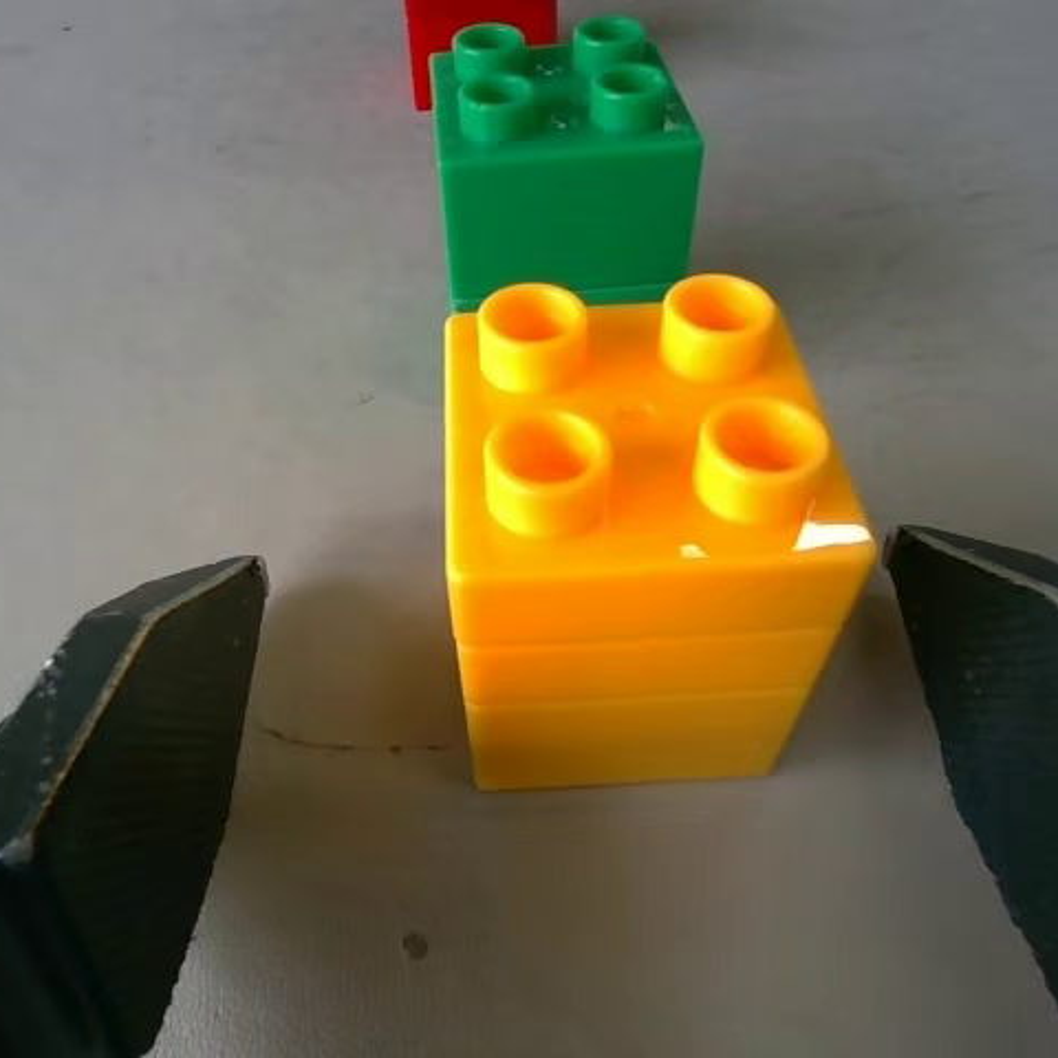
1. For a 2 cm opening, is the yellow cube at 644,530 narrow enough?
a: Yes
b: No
b
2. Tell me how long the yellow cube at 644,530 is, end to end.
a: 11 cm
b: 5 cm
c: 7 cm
b
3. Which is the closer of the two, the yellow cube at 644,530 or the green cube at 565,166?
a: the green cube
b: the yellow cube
b
